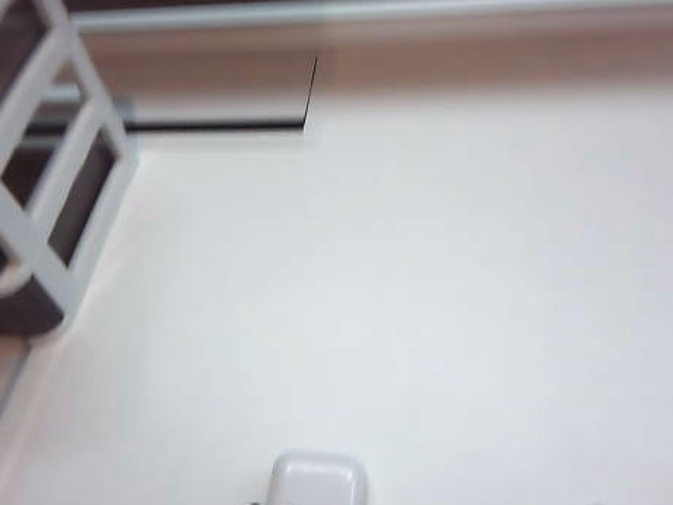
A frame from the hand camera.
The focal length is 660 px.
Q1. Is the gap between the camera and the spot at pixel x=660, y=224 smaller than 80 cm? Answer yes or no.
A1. Yes.

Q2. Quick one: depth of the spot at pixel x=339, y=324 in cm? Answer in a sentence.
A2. I'd estimate 36.6 cm.

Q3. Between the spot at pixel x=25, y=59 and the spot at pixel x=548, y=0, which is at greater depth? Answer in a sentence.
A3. My answer is the spot at pixel x=548, y=0.

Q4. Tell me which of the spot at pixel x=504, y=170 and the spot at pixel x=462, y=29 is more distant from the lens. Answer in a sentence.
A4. The spot at pixel x=462, y=29 is the more distant one.

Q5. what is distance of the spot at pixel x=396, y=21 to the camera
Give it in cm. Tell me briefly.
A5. 55.1 cm.

